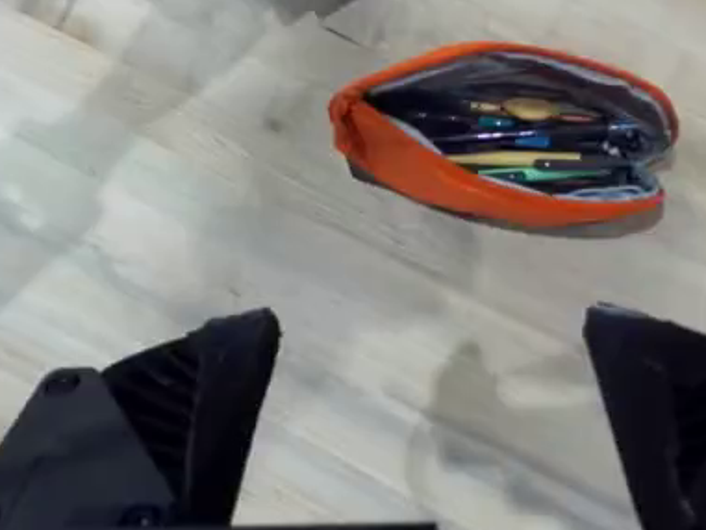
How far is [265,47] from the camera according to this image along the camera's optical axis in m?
0.535

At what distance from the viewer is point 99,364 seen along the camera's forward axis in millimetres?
540

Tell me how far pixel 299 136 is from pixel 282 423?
0.215 metres

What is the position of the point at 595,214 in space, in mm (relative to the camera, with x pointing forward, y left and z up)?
(394, -145, 31)

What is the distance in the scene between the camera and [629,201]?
0.390 m

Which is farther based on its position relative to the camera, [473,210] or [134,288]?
[134,288]

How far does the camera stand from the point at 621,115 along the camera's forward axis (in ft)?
1.352

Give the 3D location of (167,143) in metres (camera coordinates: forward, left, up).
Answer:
(0.545, 0.142, 0.094)

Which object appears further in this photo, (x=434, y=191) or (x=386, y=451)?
(x=386, y=451)

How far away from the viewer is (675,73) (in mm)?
465

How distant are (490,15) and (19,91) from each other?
37.8 centimetres

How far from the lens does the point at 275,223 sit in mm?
519

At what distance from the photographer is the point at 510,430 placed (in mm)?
467

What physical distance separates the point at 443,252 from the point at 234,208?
0.163m

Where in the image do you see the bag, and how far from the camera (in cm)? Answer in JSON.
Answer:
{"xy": [510, 134], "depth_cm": 44.6}

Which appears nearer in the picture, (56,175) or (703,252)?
(703,252)

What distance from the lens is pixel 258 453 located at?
50.5 centimetres

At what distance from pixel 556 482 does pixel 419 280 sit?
6.75 inches
